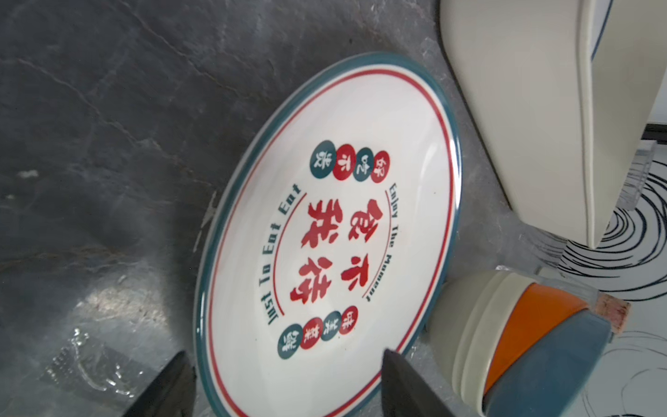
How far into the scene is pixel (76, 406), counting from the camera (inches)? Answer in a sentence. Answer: Pixel (76, 406) appears at a camera distance of 4.2 in.
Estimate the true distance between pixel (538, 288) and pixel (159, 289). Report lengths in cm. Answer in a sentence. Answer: The distance separating pixel (538, 288) and pixel (159, 289) is roughly 28.0 cm.
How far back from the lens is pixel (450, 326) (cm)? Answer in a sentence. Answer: Pixel (450, 326) has a depth from the camera of 28.3 cm.
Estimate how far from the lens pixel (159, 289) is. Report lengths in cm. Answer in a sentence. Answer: Pixel (159, 289) lies at roughly 11.8 cm from the camera.
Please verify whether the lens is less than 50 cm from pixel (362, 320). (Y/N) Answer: Y
